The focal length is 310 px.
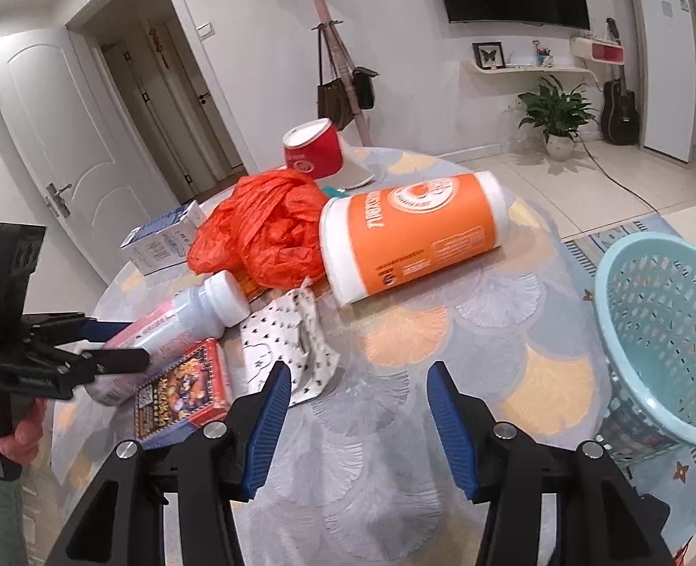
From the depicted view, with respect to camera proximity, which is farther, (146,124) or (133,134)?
(146,124)

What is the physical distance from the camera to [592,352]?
0.132m

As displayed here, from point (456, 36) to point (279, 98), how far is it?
105.8 cm

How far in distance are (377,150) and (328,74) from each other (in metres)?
1.306

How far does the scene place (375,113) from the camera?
159.6 cm

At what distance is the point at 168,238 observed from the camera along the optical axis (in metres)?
0.311

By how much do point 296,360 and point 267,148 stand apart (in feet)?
5.874

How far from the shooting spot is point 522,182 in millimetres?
1474

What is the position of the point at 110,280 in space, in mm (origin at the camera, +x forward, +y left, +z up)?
(1305, 1252, 24)

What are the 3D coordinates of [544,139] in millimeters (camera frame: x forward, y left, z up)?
(1643, -1299, 984)

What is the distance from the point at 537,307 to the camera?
0.532 feet

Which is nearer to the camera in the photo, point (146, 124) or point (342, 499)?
point (342, 499)

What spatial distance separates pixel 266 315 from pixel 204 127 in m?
3.452

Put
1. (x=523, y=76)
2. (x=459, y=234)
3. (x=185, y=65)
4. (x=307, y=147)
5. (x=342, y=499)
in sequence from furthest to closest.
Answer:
(x=185, y=65)
(x=523, y=76)
(x=307, y=147)
(x=459, y=234)
(x=342, y=499)

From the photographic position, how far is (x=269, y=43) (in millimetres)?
1268

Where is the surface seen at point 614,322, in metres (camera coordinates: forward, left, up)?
(0.322, -0.376, -0.052)

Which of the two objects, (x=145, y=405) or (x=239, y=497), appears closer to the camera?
(x=239, y=497)

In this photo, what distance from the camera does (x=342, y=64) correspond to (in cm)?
119.8

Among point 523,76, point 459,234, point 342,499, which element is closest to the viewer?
point 342,499

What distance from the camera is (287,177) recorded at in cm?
23.4

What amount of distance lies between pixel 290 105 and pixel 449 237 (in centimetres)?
170.2

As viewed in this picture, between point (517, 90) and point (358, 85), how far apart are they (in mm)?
1050

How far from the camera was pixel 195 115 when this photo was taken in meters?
2.704
